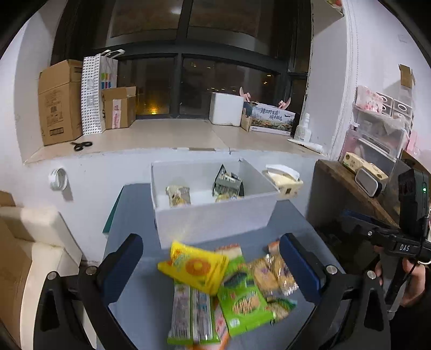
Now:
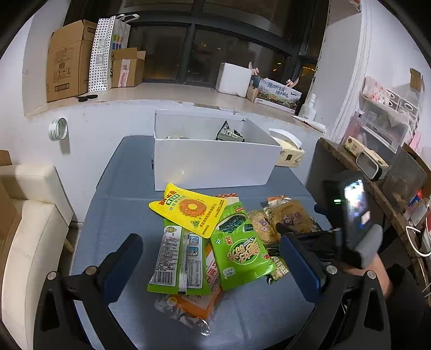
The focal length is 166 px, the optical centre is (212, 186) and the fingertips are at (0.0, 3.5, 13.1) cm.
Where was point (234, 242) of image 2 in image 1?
[237, 297]
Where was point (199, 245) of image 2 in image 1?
[207, 303]
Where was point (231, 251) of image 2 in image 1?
[236, 305]
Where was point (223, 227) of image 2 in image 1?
[227, 283]
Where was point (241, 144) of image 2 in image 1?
[239, 201]
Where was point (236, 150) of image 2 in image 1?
[234, 207]
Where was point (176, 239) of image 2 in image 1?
[187, 298]
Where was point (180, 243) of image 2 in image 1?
[190, 301]
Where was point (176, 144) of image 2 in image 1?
[176, 211]
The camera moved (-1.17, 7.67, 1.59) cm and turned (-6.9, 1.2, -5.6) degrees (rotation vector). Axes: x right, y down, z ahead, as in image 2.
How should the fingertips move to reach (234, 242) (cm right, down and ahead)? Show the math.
In image 1: (237, 297)
Lens distortion: too large to triangulate
Depth by eye: about 23.9 cm
Right of the camera: about 3.3 cm
Down from the camera: about 8.5 cm
From the fingertips = (right, down, depth) - fingertips = (3.3, 8.5, 23.9) - (0.0, 3.5, 13.1) = (3.3, 5.0, 10.8) cm
Between the fingers? no
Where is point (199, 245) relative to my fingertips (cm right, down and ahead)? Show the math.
In image 1: (207, 303)
Lens distortion: too large to triangulate
Depth by eye: about 23.3 cm
Right of the camera: about -2.0 cm
Down from the camera: about 8.7 cm
From the fingertips = (right, down, depth) - fingertips = (-2.0, 8.7, 23.3) - (0.0, 3.5, 13.1) = (-2.0, 5.2, 10.2) cm
Between the fingers? no
